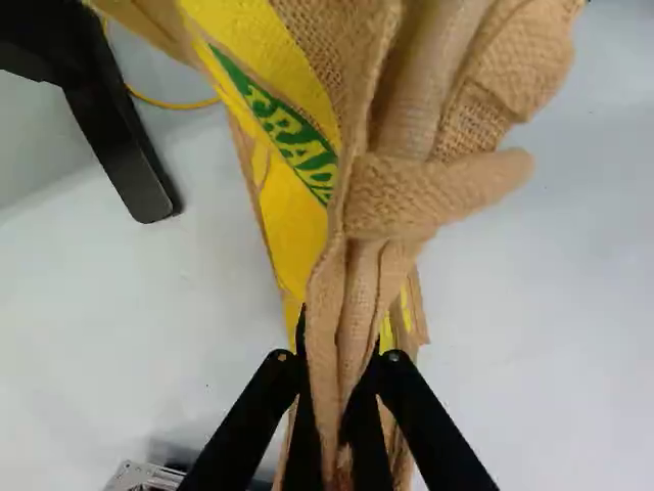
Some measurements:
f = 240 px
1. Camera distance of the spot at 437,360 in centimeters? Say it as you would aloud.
forty-eight centimetres
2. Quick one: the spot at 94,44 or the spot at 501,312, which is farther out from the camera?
the spot at 501,312
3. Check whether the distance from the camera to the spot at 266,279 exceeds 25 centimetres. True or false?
true
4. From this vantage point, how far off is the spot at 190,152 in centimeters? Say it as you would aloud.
thirty-eight centimetres
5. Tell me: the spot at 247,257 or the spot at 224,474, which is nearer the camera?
the spot at 224,474
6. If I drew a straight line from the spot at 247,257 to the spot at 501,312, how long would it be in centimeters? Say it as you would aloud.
forty-eight centimetres
